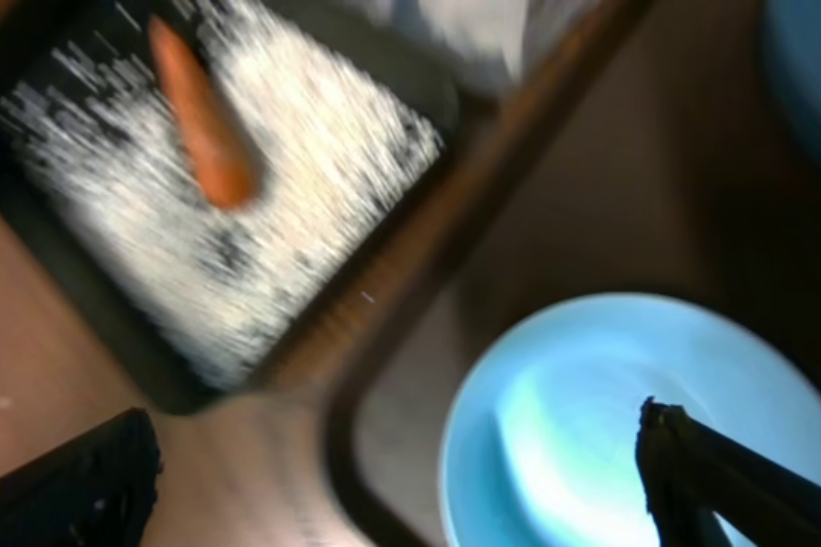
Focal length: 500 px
With a left-right mirroring error, which side of the gripper would the light blue cup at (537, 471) show up on in the camera image, right or left?
(A) left
(B) right
-> A
Which one, the light blue cup or the carrot, is not the rightmost of the two?
(A) the light blue cup
(B) the carrot
-> B
To make the centring error on the carrot worse, should the camera be rotated right or left?
(A) left
(B) right
-> B
If detections are sorted by top-left-origin y in ascending order, which comes first, the light blue cup or the carrot?
(A) the carrot
(B) the light blue cup
-> A
